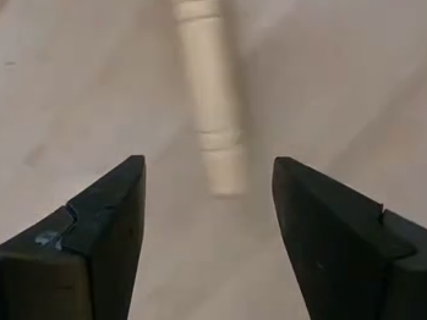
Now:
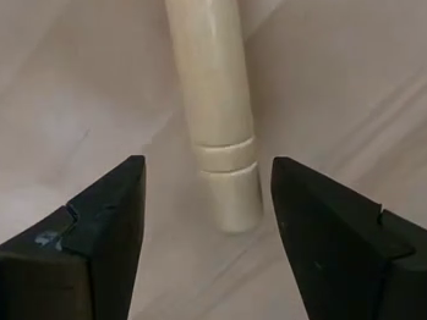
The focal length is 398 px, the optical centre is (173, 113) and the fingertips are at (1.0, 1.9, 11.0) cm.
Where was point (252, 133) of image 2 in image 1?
[238, 126]
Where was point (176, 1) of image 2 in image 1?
[185, 39]
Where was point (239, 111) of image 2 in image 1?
[229, 109]
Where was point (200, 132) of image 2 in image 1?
[203, 124]
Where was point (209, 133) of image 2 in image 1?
[205, 125]
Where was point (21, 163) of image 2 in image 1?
[78, 154]
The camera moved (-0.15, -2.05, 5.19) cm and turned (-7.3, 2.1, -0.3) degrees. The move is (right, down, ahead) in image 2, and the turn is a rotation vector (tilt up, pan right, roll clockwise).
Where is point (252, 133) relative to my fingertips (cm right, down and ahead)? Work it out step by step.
In image 1: (238, 126)
Lens distortion: small
Without the rotation = (238, 126) rotated by (7.3, -2.1, 0.3) degrees = (223, 76)
Disparity in y = 76 − 133 = -57 px
Pixels from centre = 76 − 113 = -37 px
Depth = (focal length × move down − pixels from centre × move ahead) ÷ disparity = (398 × (-2.05) − (-37) × 5.19) ÷ (-57) = (-815.9 − (-192.03)) ÷ (-57) = -623.87 ÷ (-57) = 10.9 cm
Right of the camera = (x − centre x) × depth ÷ focal length = (252 − 173) × 10.9 ÷ 398 = 2.2 cm
Down from the camera = (y − centre y) × depth ÷ focal length = (133 − 113) × 10.9 ÷ 398 = 0.5 cm
From the fingertips = (right, down, depth) − fingertips = (2.2, 0.5, 10.9) − (1.0, 1.9, 11.0) = (1.2, -1.4, -0.1) cm
Between the fingers? maybe
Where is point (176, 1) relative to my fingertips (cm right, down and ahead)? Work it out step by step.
In image 1: (185, 39)
Lens distortion: small
Without the rotation = (185, 39) rotated by (7.3, -2.1, 0.3) degrees = (171, -15)
Disparity in y = -15 − 1 = -16 px
Pixels from centre = -15 − 113 = -128 px
Depth = (focal length × move down − pixels from centre × move ahead) ÷ disparity = (398 × (-2.05) − (-128) × 5.19) ÷ (-16) = (-815.9 − (-664.32)) ÷ (-16) = -151.58 ÷ (-16) = 9.5 cm
Right of the camera = (x − centre x) × depth ÷ focal length = (176 − 173) × 9.5 ÷ 398 = 0.1 cm
Down from the camera = (y − centre y) × depth ÷ focal length = (1 − 113) × 9.5 ÷ 398 = -2.7 cm
From the fingertips = (right, down, depth) − fingertips = (0.1, -2.7, 9.5) − (1.0, 1.9, 11.0) = (-0.9, -4.6, -1.5) cm
Between the fingers? no
